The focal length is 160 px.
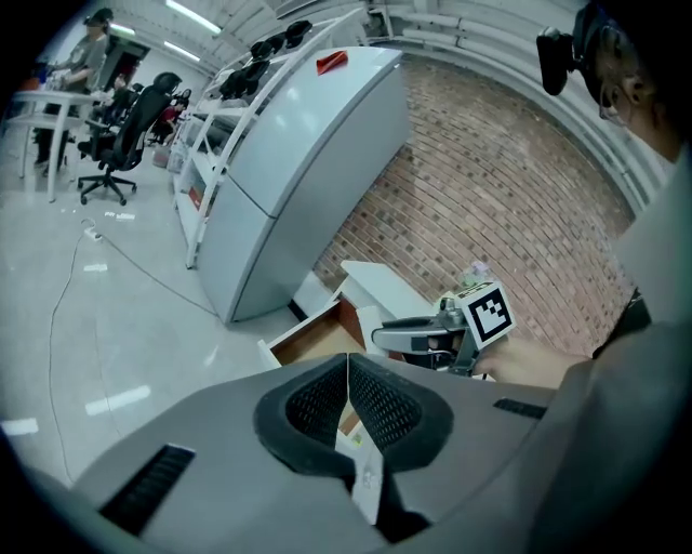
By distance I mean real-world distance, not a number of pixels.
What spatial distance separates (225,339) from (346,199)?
1.069m

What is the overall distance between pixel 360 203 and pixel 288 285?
762 millimetres

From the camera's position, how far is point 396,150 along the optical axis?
2.857ft

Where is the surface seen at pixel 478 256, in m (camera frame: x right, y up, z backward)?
(0.779, 0.110, -0.820)

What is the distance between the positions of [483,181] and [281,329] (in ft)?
5.496

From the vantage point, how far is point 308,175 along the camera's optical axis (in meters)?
0.583

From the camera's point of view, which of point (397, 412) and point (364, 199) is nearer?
point (397, 412)

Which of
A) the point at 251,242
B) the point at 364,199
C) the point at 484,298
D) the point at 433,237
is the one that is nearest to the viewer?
the point at 484,298

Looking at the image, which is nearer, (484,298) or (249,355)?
(484,298)

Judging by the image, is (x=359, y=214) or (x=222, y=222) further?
(x=359, y=214)

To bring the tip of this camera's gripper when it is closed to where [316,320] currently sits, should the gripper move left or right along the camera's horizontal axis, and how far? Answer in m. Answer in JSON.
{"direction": "left", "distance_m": 0.112}

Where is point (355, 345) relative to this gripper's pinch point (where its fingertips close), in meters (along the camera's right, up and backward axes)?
(0.020, -0.216, -0.486)

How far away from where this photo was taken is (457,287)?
2.888 ft

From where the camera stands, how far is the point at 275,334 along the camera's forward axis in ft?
3.340

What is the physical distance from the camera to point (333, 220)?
95.8 centimetres

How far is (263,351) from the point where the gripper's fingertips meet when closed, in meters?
0.307

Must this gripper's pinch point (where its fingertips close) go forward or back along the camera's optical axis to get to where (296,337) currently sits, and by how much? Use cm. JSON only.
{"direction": "forward", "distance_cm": 37.9}

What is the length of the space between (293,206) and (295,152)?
0.714 feet

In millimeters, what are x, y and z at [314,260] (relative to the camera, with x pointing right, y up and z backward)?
(-237, 108, -1133)

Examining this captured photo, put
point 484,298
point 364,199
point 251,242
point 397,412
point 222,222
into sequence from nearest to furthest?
1. point 397,412
2. point 484,298
3. point 251,242
4. point 222,222
5. point 364,199

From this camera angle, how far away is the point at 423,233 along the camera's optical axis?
944 mm

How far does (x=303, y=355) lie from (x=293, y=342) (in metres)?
0.054

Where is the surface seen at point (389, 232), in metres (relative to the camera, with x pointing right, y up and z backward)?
(0.274, 0.283, -1.026)

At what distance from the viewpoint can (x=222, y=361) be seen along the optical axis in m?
0.663

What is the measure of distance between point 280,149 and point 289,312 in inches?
43.73

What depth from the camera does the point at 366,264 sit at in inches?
26.61

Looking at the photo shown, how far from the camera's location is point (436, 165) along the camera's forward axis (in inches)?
34.15
